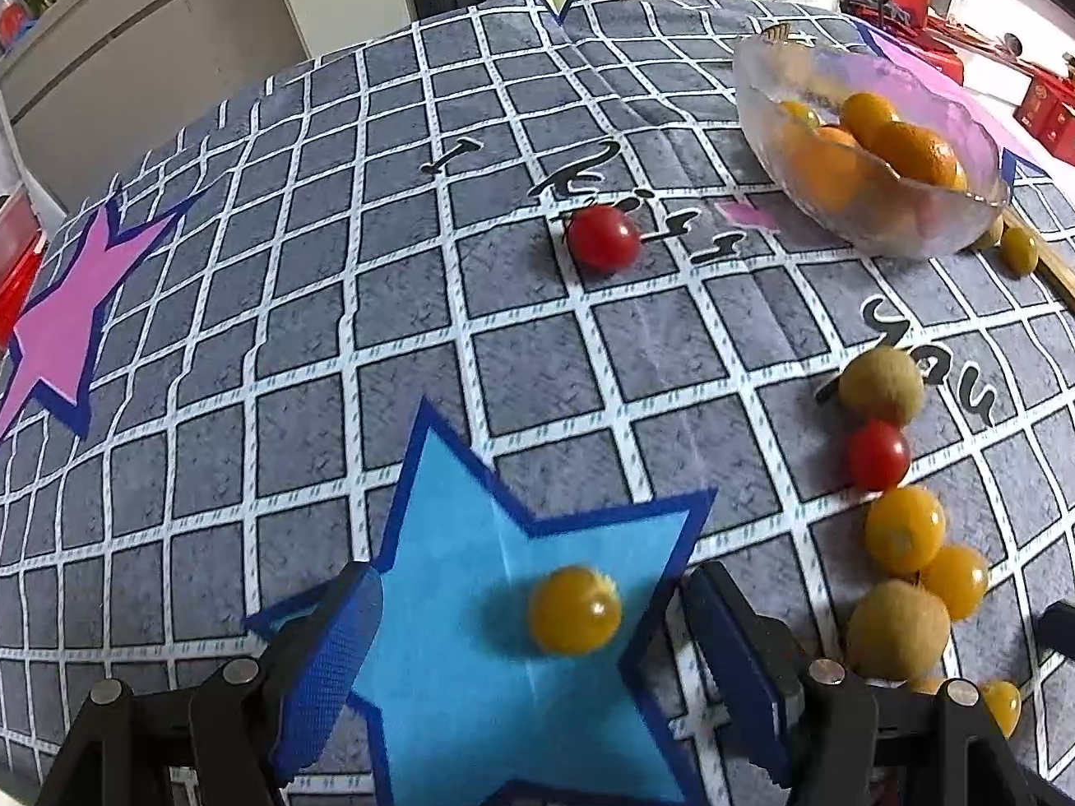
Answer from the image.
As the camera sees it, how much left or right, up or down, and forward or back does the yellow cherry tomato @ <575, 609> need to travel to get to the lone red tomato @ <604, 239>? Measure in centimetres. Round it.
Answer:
1 cm to the right; 10 cm up; 5 cm forward
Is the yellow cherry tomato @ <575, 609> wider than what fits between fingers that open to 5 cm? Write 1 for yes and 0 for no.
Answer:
0
